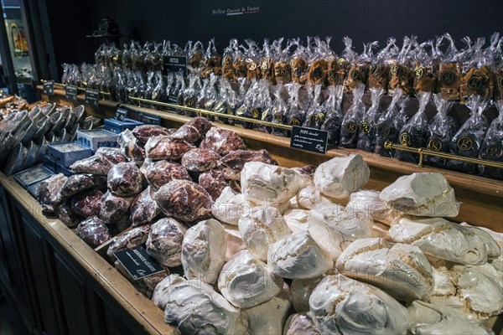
In this image, which is closer: the wrapped candy near (469, 136) or the brass rail near (211, 113)?

The wrapped candy is the nearer one.

Tell me the distance from the camera to the blue cardboard box near (68, 152).

Somewhere near 1474 millimeters.

The small label tag near (138, 262) or the plastic-wrapped sweet near (446, 239), which one's closer?

the plastic-wrapped sweet

How far is it from the blue cardboard box near (68, 152) over to the wrapped candy near (469, 136)?

approx 1098 millimeters

which one is more distant the spot at pixel (495, 110) or the spot at pixel (457, 18)

I'd go with the spot at pixel (457, 18).

